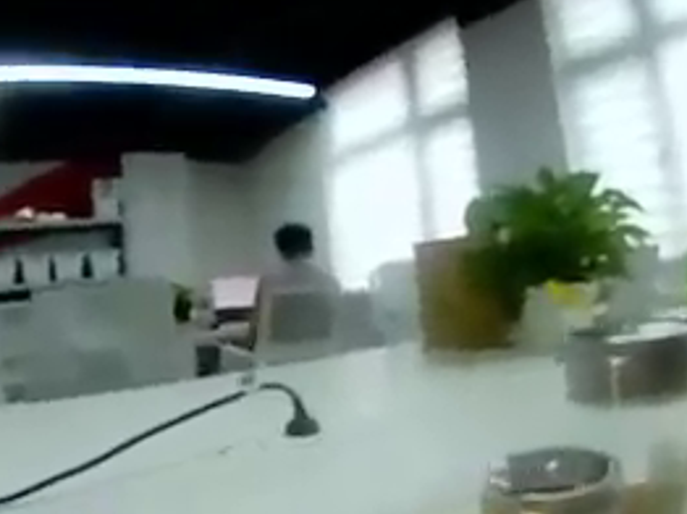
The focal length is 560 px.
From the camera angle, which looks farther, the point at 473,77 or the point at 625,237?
the point at 473,77

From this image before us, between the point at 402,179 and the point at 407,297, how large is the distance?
2747 millimetres

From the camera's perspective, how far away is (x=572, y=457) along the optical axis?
6.06 inches

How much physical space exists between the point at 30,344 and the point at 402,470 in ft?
4.253

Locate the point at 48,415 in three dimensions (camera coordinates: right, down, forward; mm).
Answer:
(-482, 244, 770)

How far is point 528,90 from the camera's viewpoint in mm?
2994

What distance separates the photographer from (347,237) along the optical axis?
14.832 feet

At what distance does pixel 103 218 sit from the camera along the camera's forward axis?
4850mm

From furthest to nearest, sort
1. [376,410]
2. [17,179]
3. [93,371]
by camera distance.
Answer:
[17,179], [93,371], [376,410]

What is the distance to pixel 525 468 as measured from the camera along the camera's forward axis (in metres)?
0.155

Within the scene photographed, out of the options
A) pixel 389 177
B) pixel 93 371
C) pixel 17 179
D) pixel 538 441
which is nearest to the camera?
pixel 538 441

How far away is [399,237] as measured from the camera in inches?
156.64

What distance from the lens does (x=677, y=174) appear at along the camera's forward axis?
224.9 cm

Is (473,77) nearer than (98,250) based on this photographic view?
Yes

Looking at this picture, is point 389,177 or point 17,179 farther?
point 17,179

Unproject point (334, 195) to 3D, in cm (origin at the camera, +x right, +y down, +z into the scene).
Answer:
(-8.0, -52.7, 467.6)

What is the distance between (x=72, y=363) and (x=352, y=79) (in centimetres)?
361.8

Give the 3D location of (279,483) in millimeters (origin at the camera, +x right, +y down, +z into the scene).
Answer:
(-54, 182, 415)

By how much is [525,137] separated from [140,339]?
8.041 ft

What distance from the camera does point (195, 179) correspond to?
5.584 m

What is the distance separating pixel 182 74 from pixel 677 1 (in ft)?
10.250

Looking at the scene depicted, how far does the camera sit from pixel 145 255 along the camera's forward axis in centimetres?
508.9

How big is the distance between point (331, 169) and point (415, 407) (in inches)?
163.89
